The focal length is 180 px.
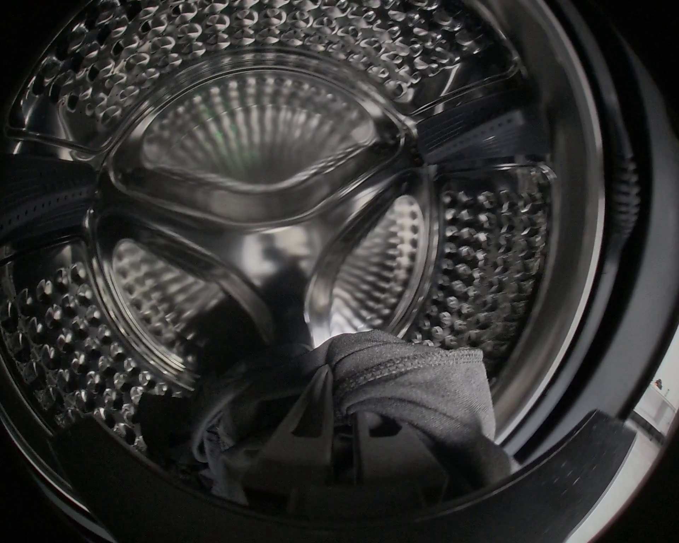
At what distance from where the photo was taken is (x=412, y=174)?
0.808 ft

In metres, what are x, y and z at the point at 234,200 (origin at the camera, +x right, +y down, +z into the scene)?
(-0.102, -0.070, 0.162)

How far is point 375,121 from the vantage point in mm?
208

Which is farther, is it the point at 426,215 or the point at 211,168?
the point at 426,215

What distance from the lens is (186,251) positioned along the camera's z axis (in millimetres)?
159

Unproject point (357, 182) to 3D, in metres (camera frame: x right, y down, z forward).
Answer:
(0.023, -0.107, 0.209)

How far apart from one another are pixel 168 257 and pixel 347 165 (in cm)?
23.0

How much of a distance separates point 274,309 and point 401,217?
0.212m

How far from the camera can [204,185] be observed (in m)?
0.151

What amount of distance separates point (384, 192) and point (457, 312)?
20.9cm

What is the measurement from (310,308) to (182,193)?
190 mm

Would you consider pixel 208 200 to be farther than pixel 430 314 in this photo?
No

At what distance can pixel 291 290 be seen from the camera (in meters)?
0.199

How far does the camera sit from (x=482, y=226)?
0.701 feet

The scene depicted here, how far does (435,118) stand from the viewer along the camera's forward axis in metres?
0.170

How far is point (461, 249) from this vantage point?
250mm

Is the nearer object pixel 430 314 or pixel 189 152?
pixel 189 152

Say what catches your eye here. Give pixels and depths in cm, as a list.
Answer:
- perforated steel drum (262, 141): 16.6 cm
